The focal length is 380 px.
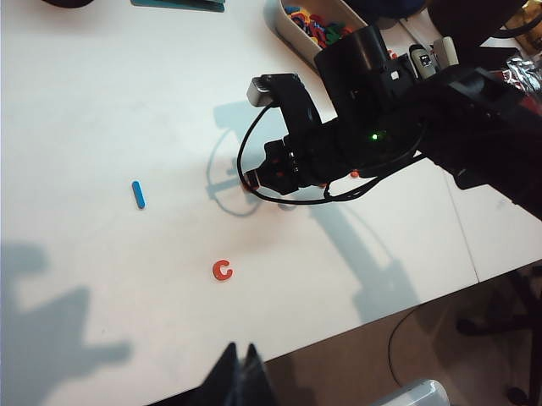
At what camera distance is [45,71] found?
432 millimetres

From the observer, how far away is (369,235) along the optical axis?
568 mm

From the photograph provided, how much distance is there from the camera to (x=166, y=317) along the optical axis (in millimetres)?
421

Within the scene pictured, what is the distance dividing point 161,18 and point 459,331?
170.3 cm

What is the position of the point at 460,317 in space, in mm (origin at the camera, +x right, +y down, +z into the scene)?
(802, 501, 1703)

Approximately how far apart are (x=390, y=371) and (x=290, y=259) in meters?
1.211

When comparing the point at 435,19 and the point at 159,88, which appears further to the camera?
the point at 435,19

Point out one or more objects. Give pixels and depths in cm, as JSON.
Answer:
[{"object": "blue bar", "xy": [138, 193], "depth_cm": 43.6}]

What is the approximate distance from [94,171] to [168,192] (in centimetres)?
8.2

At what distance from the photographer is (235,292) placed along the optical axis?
460 millimetres

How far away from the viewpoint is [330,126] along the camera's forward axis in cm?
36.1

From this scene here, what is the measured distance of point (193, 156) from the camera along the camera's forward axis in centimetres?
48.1

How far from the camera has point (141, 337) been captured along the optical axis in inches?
15.97

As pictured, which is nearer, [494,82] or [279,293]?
[494,82]

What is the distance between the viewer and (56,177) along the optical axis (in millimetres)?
410

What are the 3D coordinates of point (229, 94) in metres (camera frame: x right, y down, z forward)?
(-0.067, -0.150, 0.526)

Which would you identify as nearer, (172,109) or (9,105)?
(9,105)

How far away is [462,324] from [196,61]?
1656 mm
